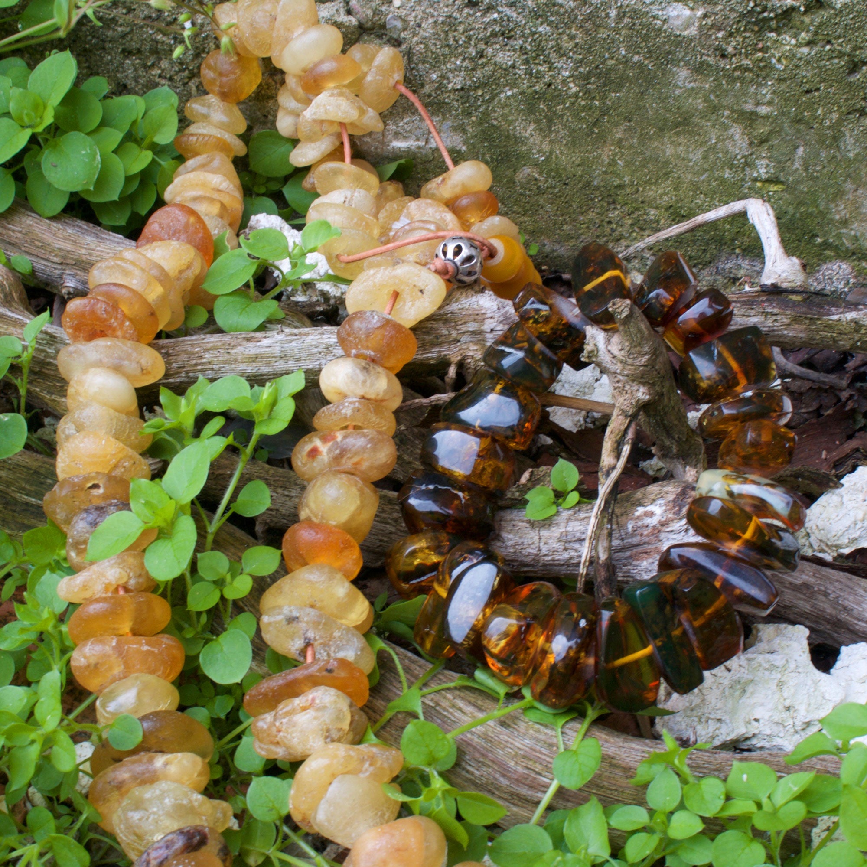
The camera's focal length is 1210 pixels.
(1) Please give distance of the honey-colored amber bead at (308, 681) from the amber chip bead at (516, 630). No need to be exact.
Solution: 0.03m
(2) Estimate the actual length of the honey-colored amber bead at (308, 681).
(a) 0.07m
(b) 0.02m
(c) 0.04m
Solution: (b) 0.02m
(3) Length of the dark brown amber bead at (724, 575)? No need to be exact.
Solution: 0.02m
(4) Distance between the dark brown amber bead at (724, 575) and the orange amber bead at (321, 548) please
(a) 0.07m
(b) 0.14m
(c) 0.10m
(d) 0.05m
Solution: (a) 0.07m
